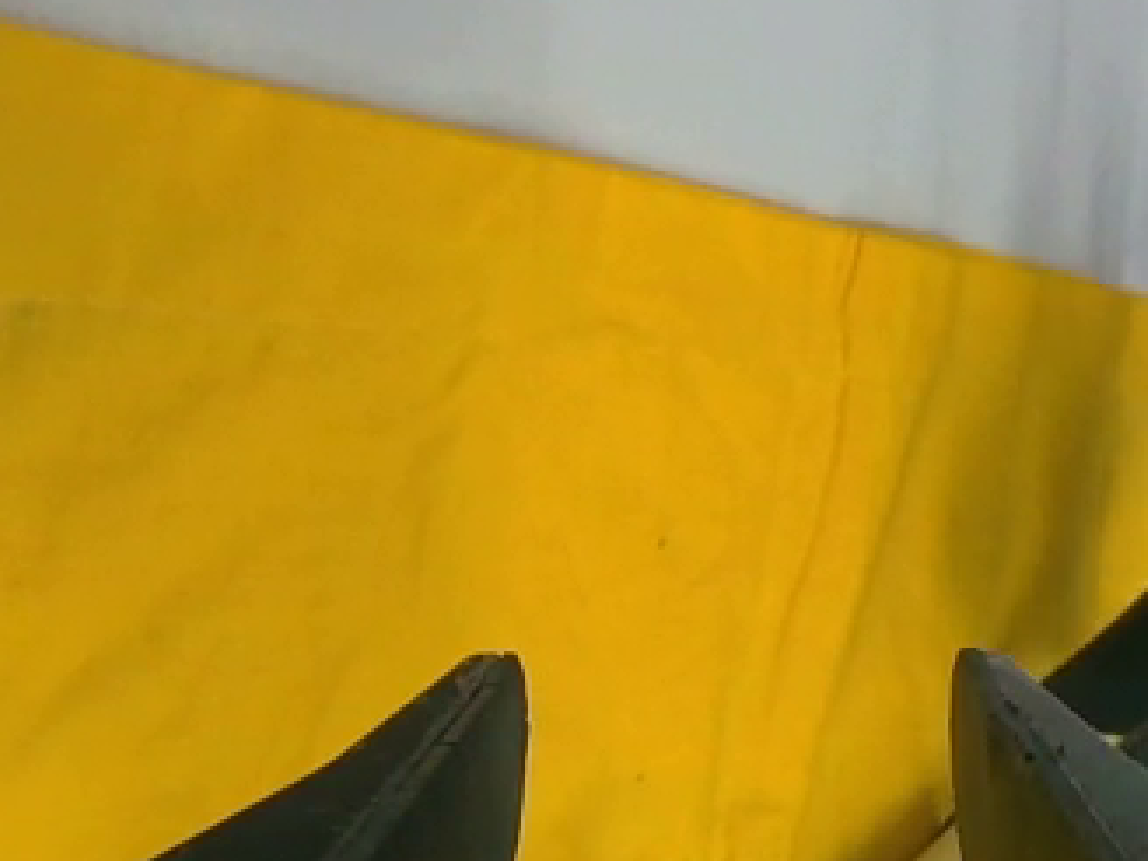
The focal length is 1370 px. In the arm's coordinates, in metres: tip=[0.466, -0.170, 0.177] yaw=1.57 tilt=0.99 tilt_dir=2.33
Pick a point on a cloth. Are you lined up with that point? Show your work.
Cloth: pixel (141, 404)
Spot straight below the gripper: (124, 478)
Error right in the picture ~ 0.005 m
Error up in the picture ~ 0.013 m
Picture right, in the arm's axes = (cos(yaw), sin(yaw)) = (cos(1.57), sin(1.57)) = (0.001, 1.000)
Picture up, in the arm's axes = (-sin(yaw), cos(yaw)) = (-1.000, 0.001)
Move = error right * picture right + error up * picture up = 0.005 * (0.001, 1.000) + 0.013 * (-1.000, 0.001) = (-0.013, 0.005) m
New position = tip + move = (0.466, -0.170) + (-0.013, 0.005) = (0.453, -0.165) m
Distance to move = sqrt((-0.013)**2 + 0.005**2) = 0.014 m
Lined up (within 0.02 m)? 0.014 < 0.02, so yes
